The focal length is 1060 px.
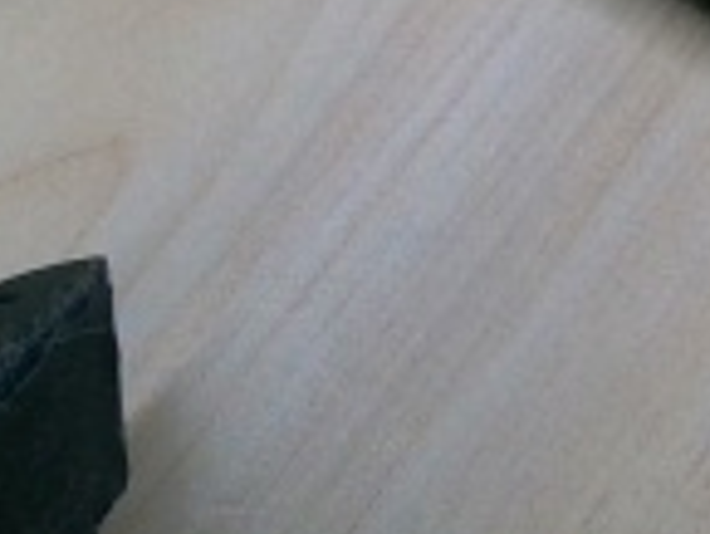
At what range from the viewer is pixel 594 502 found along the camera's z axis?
0.10 metres

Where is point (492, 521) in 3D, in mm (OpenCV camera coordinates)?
(14, 25, 103)

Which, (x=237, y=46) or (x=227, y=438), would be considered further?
(x=237, y=46)

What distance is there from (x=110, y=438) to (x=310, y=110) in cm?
5.1

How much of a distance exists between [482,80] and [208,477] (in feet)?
0.18

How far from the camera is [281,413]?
0.359 ft

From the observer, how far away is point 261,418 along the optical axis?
0.11m

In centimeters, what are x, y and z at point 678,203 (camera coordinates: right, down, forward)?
(3.7, -0.7, 11.7)

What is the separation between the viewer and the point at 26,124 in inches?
5.04

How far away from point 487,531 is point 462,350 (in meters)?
0.02

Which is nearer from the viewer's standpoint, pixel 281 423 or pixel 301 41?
pixel 281 423

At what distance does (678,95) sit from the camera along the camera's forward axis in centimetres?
12.4

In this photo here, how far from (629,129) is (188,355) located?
5.6 cm

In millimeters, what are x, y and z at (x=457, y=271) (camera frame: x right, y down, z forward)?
(11, 1, 115)

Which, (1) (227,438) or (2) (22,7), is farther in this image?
(2) (22,7)

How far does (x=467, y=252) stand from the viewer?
0.12m

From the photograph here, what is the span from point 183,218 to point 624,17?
0.194ft

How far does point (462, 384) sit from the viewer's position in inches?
4.30

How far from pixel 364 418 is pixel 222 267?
24 millimetres

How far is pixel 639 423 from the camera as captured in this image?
0.11m

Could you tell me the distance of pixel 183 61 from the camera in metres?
0.13
